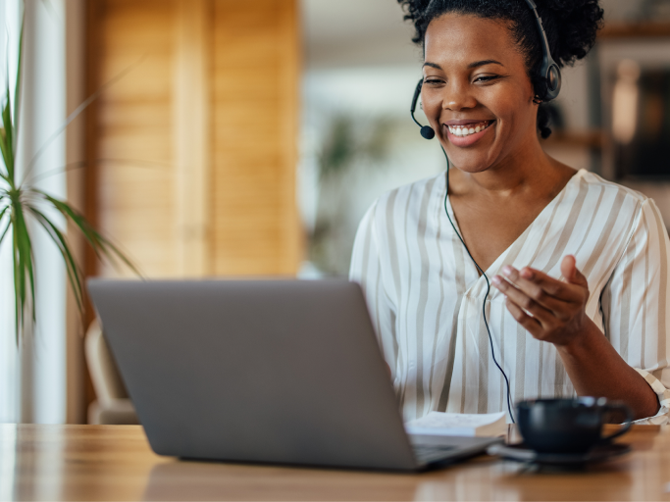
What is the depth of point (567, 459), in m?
0.84
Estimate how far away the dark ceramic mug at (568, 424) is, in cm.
84.1
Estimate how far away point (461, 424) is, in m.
1.01
